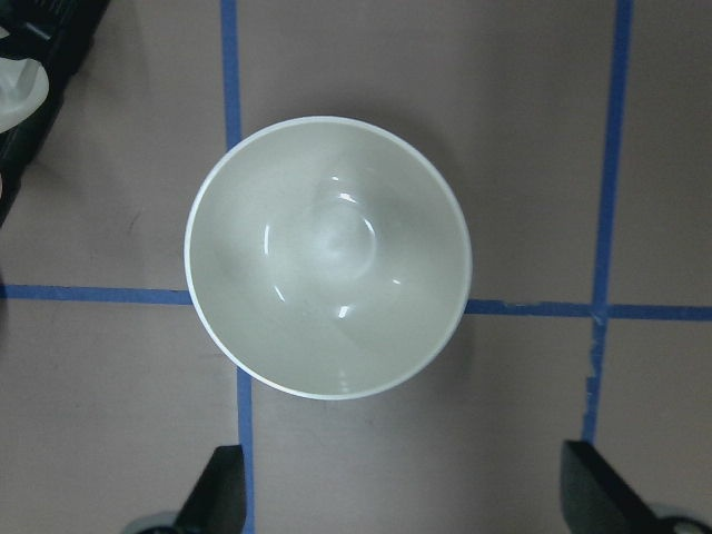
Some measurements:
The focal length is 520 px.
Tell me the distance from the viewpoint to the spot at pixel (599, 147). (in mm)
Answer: 312
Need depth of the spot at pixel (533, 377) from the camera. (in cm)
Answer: 35.2
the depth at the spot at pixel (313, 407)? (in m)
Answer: 0.362
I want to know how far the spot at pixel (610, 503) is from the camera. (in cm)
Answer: 11.1
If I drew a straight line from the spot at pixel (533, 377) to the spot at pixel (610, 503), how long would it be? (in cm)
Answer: 25.0
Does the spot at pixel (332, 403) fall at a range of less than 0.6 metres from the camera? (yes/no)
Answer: Yes.
